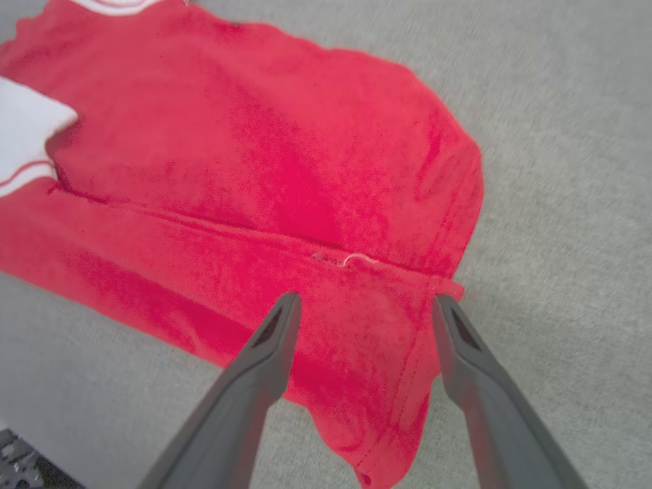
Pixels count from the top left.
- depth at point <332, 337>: 6.4 in
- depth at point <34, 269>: 9.3 in
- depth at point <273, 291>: 7.1 in
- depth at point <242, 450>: 2.5 in
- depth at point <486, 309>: 6.5 in
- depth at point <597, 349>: 5.8 in
